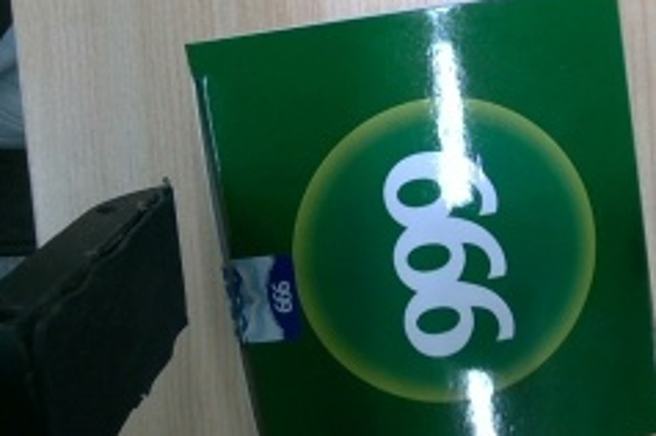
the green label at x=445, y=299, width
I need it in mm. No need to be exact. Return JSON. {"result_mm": 55}
